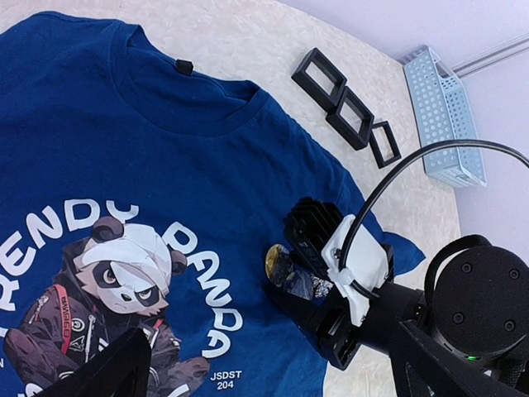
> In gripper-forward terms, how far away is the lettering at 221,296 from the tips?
The lettering at 221,296: 5.0 inches.
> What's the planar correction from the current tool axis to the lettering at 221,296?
Shift 1.5 inches left and 3.9 inches down.
